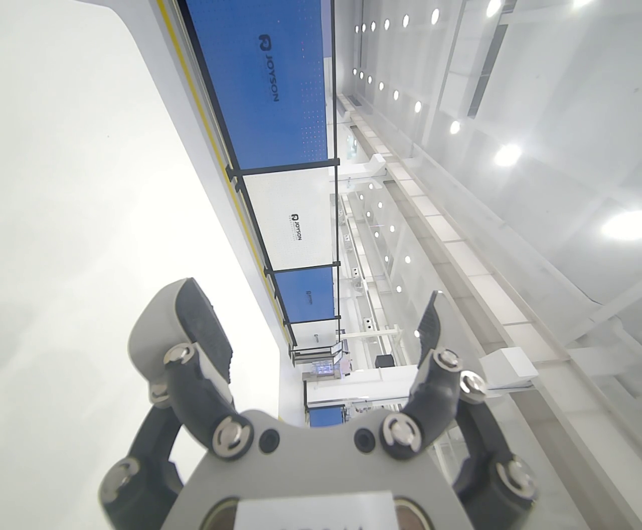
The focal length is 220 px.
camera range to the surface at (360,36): 5.7m.
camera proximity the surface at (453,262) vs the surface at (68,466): The surface at (68,466).
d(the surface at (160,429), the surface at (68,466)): 0.2m.
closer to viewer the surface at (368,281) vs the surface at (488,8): The surface at (488,8).
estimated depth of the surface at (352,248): 5.8m.
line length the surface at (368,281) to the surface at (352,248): 1.0m.
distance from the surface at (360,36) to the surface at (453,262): 6.2m.
